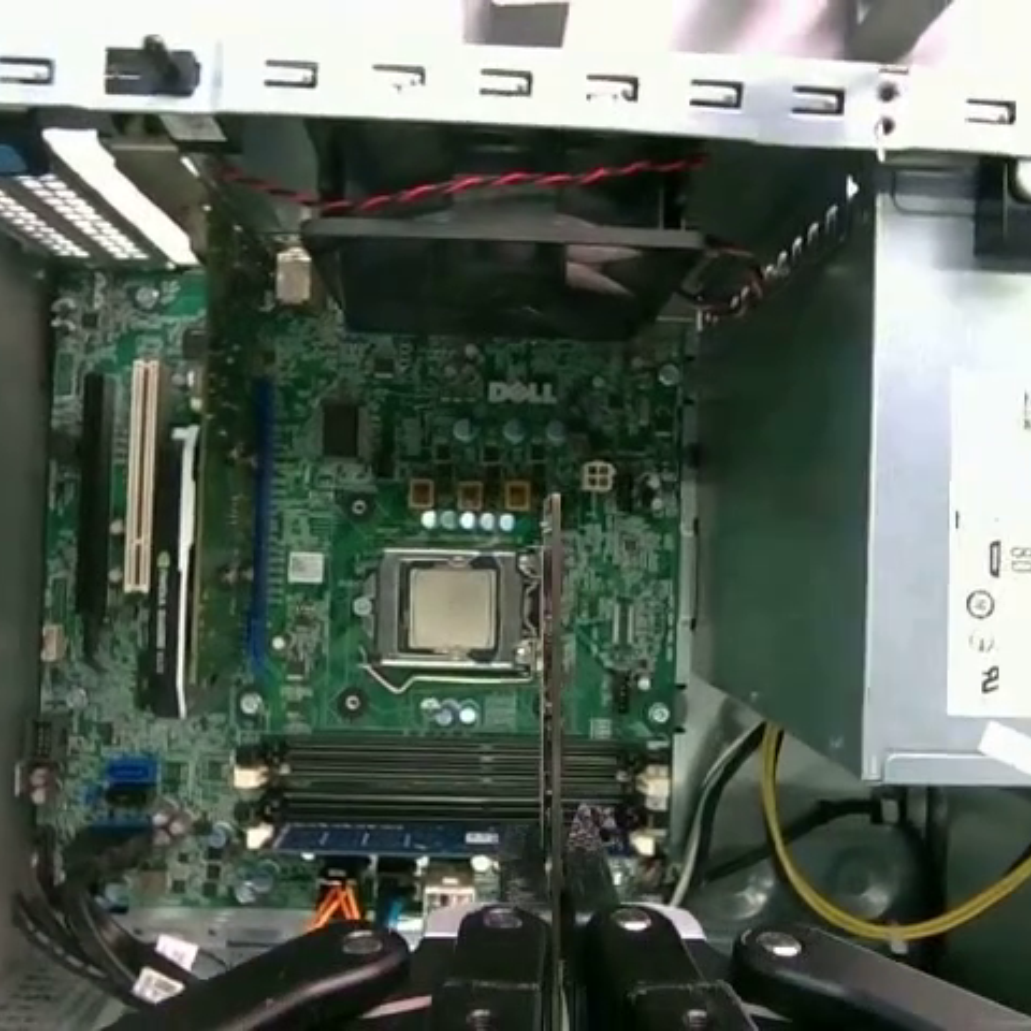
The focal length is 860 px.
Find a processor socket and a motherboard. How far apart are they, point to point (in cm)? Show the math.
Processor socket: at (454, 611), depth ~ 32.5 cm
Motherboard: at (293, 639), depth ~ 32.8 cm
Offset across the image ~ 6.3 cm
Depth offset = 32.8 - 32.5 = 0.3 cm
Total distance = sqrt(offset across the image**2 + depth offset**2) = sqrt(6.3**2 + 0.3**2) = 6.3 cm
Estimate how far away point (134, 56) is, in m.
0.173
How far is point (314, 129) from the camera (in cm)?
18.0
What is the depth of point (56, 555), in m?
0.325
